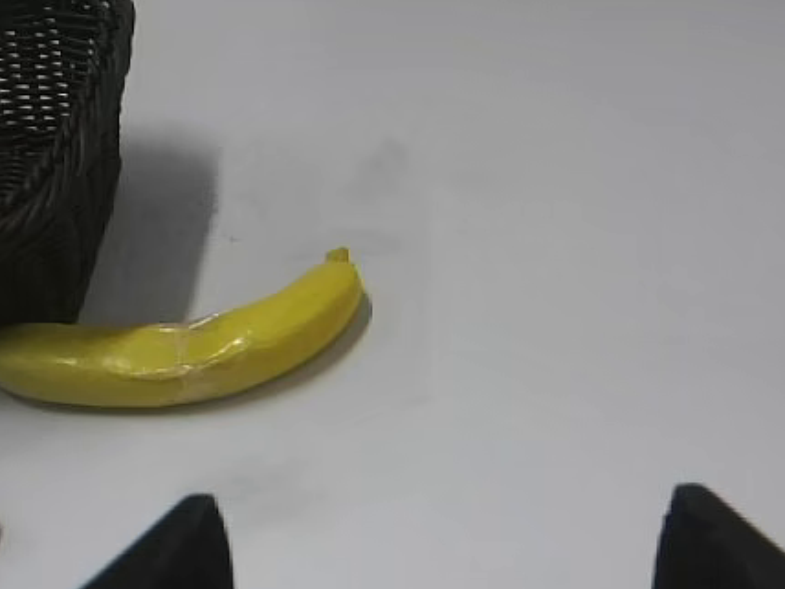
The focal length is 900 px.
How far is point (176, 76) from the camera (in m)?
0.573
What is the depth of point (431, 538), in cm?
37.3
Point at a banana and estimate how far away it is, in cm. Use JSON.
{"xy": [178, 347], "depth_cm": 40.0}
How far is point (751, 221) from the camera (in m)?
0.489
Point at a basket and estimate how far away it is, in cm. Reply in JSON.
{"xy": [11, 226], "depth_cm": 35.8}
